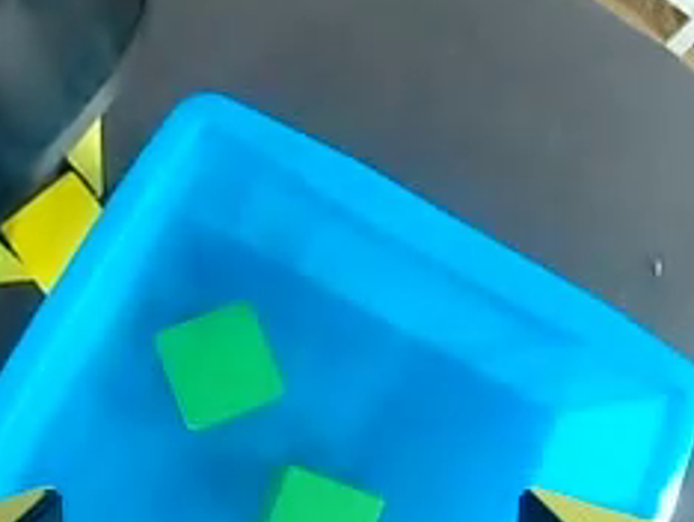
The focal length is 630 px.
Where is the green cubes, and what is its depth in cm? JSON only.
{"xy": [220, 366], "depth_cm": 17.2}
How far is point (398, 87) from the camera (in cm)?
24.7
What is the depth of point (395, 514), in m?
0.194
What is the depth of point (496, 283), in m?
0.154
